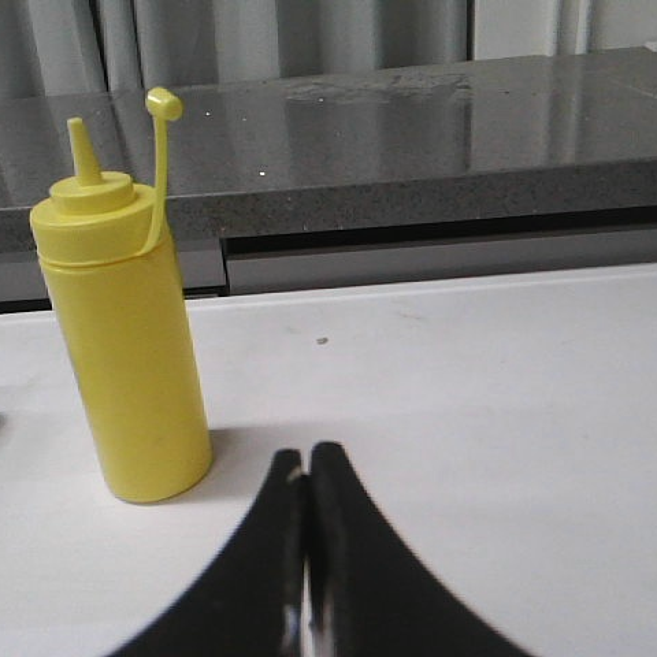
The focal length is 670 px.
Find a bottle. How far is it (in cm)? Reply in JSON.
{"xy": [100, 229], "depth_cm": 30.0}
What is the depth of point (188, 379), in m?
0.360
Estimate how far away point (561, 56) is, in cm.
103.6
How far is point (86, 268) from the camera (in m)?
0.306
